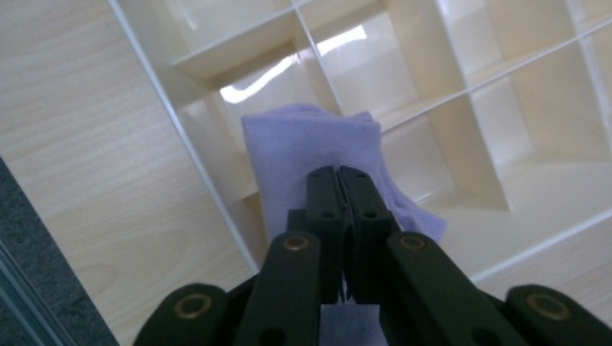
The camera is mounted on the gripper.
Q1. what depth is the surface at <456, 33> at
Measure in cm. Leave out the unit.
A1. 18.5

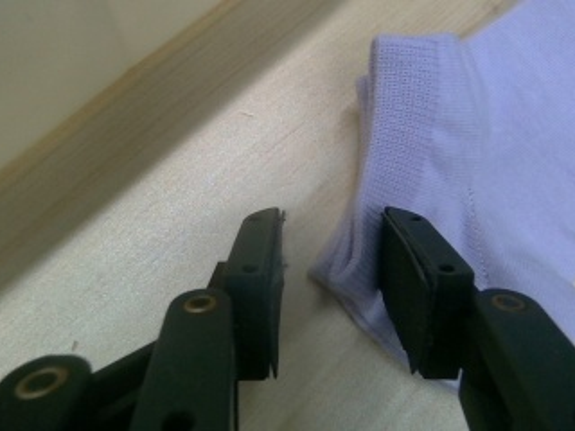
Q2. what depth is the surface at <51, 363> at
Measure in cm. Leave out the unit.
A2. 5.7

